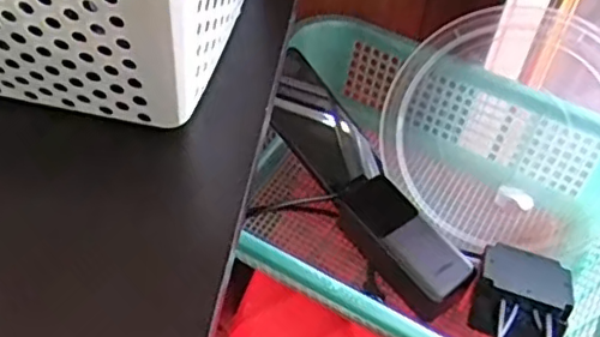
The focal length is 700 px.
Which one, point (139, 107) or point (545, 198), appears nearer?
point (139, 107)

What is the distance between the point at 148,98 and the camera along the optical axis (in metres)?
0.372

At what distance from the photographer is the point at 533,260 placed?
62.3 cm

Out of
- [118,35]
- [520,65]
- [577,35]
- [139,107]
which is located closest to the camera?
[118,35]

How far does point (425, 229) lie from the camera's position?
63.3 cm

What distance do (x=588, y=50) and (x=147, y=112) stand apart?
17.44 inches

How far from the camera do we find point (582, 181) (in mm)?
706

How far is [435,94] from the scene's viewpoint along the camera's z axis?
743mm

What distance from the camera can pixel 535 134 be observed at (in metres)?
0.708

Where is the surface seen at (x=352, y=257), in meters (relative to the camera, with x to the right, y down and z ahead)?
(0.050, 0.085, 0.672)

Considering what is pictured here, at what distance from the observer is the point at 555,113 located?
680 millimetres

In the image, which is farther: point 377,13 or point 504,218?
point 377,13

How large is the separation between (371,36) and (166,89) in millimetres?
414

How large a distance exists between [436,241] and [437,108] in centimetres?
18.0

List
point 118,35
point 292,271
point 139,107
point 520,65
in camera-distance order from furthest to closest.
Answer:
point 520,65 > point 292,271 > point 139,107 > point 118,35

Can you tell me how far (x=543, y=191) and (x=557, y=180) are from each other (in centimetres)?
1.8

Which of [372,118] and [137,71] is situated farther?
[372,118]

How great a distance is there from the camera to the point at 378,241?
0.639 m

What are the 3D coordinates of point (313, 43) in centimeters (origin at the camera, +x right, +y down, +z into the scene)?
(1.4, -13.2, 74.3)

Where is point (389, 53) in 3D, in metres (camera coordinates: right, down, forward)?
(0.094, -0.121, 0.743)

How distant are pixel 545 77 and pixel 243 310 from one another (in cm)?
37.4

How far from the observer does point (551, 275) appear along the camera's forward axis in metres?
0.606

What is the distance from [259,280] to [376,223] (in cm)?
12.2
